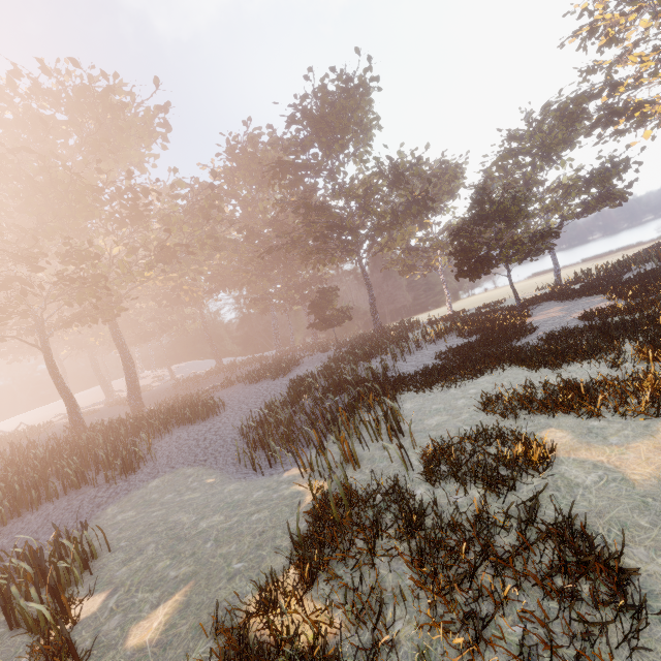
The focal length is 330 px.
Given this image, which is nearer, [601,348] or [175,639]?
[175,639]

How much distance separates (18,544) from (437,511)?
46.0 ft

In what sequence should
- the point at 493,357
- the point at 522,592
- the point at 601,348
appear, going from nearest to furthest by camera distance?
the point at 522,592 < the point at 601,348 < the point at 493,357

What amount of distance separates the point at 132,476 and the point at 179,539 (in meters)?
8.79

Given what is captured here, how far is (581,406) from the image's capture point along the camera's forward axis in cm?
821

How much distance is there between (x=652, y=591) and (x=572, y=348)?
378 inches

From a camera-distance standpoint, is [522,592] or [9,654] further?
[9,654]

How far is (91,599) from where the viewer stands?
7051mm

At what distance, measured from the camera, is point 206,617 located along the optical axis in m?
5.52

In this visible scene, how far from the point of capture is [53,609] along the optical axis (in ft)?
21.6

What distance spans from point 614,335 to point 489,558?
10884mm

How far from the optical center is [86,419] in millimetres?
38531

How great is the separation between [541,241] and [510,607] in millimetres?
22485

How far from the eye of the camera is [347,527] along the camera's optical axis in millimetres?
6258

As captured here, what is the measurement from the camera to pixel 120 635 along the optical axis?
574 cm

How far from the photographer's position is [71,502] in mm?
13703

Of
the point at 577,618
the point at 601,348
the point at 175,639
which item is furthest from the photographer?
the point at 601,348

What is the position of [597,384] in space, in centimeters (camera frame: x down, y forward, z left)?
(139, 847, -684)

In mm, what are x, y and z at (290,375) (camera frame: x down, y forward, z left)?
(4295, 31594, 3801)

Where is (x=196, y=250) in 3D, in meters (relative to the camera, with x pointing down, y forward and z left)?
(-9.63, 39.78, 16.10)

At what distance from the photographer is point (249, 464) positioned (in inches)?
546

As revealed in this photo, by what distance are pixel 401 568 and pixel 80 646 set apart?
5.83 m
